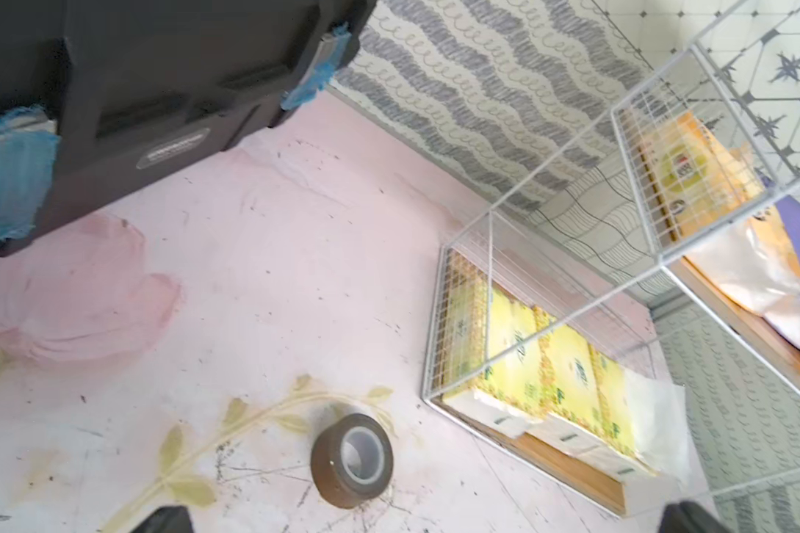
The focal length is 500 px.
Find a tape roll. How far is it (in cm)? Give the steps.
Position in the image: (350, 458)
Endpoints: (313, 479), (390, 441)
Span in pixels = √((390 - 313)² + (479 - 441)²) = 86 px
Actual span ≈ 6.0 cm
Depth = focal length · actual span / span in pixels = 500 · 6.0 / 86 = 34.9 cm
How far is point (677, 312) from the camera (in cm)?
98.4
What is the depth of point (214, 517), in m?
0.30
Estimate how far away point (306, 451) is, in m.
0.36
